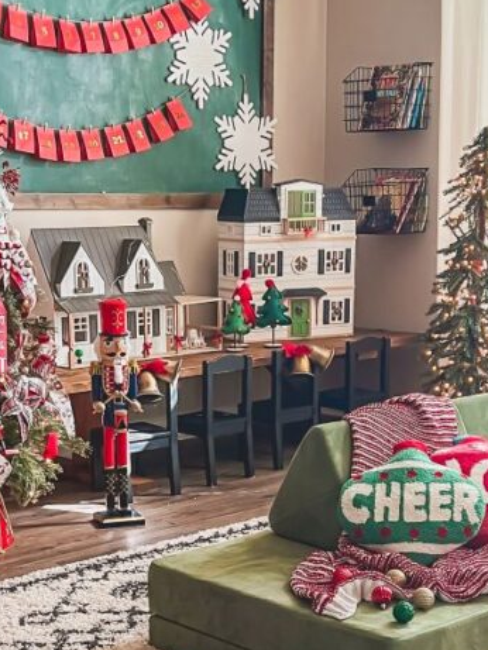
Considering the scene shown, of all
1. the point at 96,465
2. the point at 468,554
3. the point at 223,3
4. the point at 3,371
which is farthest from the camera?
the point at 223,3

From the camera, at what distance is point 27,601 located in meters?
3.91

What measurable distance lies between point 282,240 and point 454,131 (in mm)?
1032

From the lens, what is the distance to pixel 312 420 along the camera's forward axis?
6.27m

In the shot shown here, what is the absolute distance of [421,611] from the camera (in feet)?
9.91

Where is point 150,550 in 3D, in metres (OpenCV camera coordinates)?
(-0.33, 0.80, 4.51)

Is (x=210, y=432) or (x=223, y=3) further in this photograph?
(x=223, y=3)

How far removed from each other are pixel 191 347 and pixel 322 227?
40.8 inches

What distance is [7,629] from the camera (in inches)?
144

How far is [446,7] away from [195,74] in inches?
50.0

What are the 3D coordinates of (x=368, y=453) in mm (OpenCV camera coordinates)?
(339, 350, 3485)

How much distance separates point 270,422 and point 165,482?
2.31 feet

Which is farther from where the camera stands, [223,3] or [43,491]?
[223,3]

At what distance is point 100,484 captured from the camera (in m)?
5.47

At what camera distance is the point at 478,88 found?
6370 mm

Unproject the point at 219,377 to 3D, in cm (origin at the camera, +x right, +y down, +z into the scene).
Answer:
(-13, 27, 670)

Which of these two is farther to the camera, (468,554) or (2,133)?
(2,133)

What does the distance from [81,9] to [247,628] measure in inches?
142

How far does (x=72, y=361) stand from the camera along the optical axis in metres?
5.40

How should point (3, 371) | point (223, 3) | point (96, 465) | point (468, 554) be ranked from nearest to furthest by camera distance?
point (468, 554) < point (3, 371) < point (96, 465) < point (223, 3)

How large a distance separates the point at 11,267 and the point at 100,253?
1.35 m

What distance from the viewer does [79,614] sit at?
3.80 metres

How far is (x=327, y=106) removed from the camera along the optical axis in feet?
23.8
